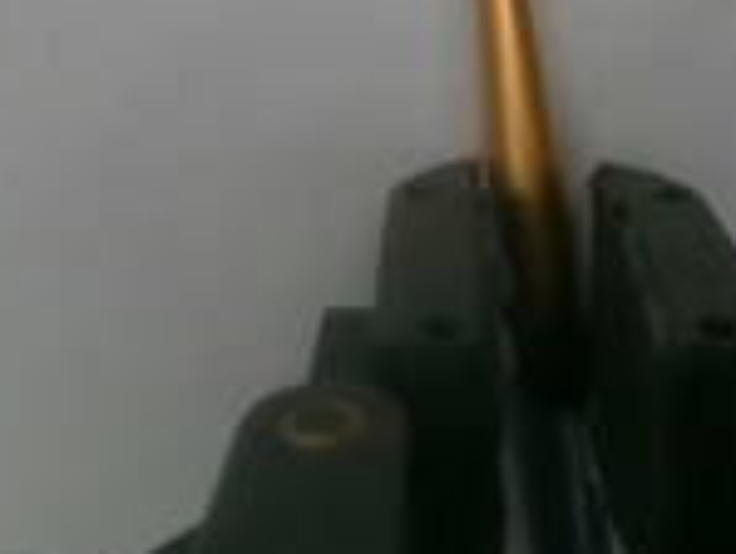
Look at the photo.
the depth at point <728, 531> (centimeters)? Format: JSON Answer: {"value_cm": 7.0}
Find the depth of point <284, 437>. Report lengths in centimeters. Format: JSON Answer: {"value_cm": 6.0}
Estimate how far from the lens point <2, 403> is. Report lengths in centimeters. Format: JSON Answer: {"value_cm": 10.6}
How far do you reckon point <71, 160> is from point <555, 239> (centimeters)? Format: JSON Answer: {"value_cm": 4.6}
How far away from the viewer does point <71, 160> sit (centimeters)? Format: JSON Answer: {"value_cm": 10.3}
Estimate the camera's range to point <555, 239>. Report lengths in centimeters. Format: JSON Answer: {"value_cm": 9.6}
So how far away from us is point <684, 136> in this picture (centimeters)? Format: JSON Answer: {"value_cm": 10.4}
